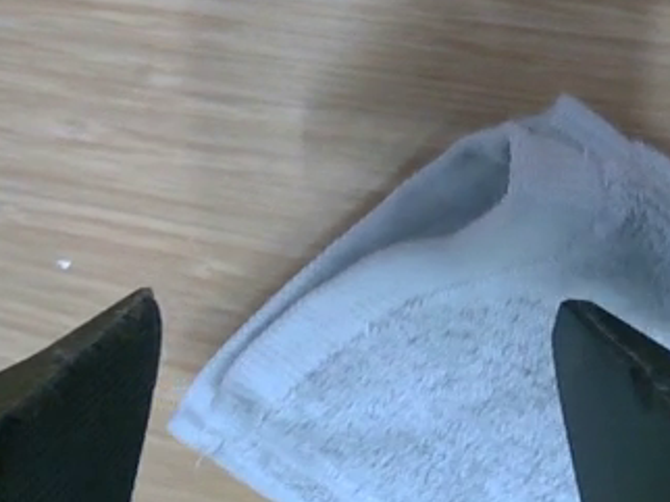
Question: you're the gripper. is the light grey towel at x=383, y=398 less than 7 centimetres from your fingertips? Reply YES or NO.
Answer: YES

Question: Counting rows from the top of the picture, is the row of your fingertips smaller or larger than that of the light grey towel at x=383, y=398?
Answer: smaller

